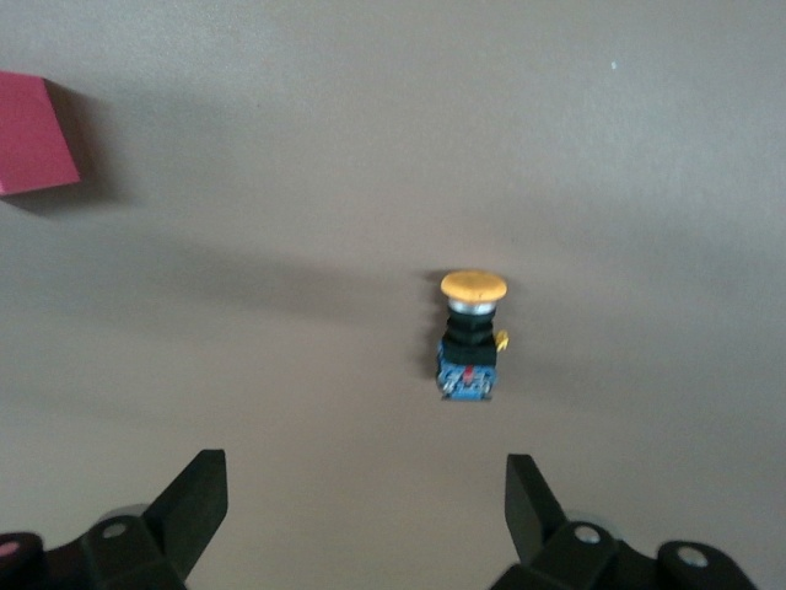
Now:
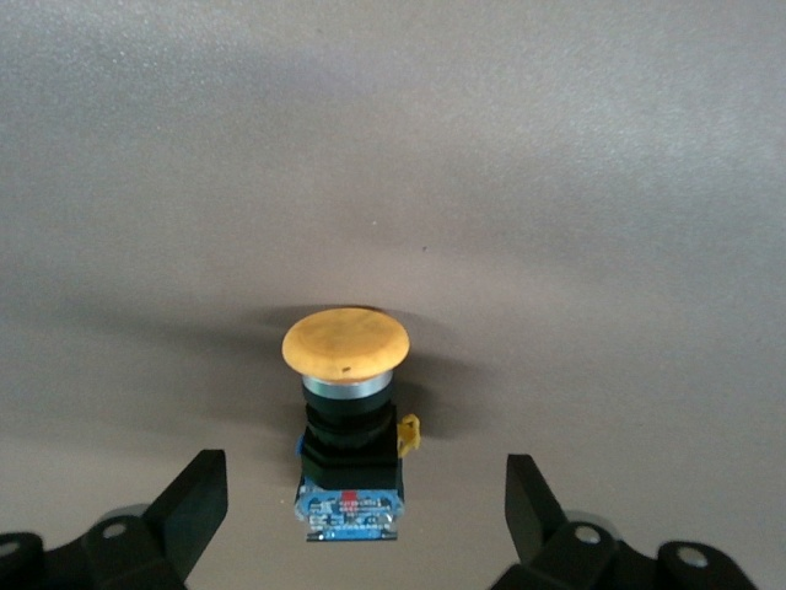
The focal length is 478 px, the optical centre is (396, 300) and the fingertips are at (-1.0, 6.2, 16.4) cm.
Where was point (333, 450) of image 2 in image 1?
[460, 343]
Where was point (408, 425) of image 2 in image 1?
[501, 335]
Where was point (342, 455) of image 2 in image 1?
[465, 345]
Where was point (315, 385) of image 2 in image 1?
[453, 305]
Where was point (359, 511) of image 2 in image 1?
[472, 381]
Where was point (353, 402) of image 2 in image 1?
[473, 315]
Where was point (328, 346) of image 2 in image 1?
[461, 285]
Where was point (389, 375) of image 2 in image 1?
[494, 305]
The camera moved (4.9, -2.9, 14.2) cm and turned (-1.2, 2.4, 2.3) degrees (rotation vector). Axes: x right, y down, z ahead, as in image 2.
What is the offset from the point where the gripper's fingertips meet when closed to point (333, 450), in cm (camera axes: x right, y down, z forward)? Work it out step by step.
Same point in image 1: (460, 343)
Lens distortion: small
Without the rotation = (460, 343) rotated by (1.2, -2.4, -2.3) degrees = (441, 331)
Disparity in y = 331 - 450 = -119 px
Pixels from centre = 331 - 300 = 31 px
Depth = (focal length × move down - pixels from centre × move ahead) / disparity = (478 × (-2.9) - 31 × 14.2) / (-119) = (-1386.2 - 440.2) / (-119) = -1826.4 / (-119) = 15.3 cm
Right of the camera = (x - centre x) × depth / focal length = (333 - 396) × 15.3 / 478 = -2.0 cm
Down from the camera = (y - centre y) × depth / focal length = (450 - 300) × 15.3 / 478 = 4.8 cm
Offset = (right, down, depth) - fingertips = (-2.0, 4.8, 15.3) - (-1.0, 6.2, 16.4) = (-1.0, -1.4, -1.1) cm
Between the fingers? maybe
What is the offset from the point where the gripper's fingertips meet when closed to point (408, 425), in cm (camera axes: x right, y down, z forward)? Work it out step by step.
Same point in image 1: (501, 335)
Lens distortion: small
Without the rotation = (501, 335) rotated by (1.2, -2.4, -2.3) degrees = (481, 321)
Disparity in y = 321 - 425 = -104 px
Pixels from centre = 321 - 300 = 21 px
Depth = (focal length × move down - pixels from centre × move ahead) / disparity = (478 × (-2.9) - 21 × 14.2) / (-104) = (-1386.2 - 298.2) / (-104) = -1684.4 / (-104) = 16.2 cm
Right of the camera = (x - centre x) × depth / focal length = (408 - 396) × 16.2 / 478 = 0.4 cm
Down from the camera = (y - centre y) × depth / focal length = (425 - 300) × 16.2 / 478 = 4.2 cm
Offset = (right, down, depth) - fingertips = (0.4, 4.2, 16.2) - (-1.0, 6.2, 16.4) = (1.4, -2.0, -0.2) cm
Between the fingers? no
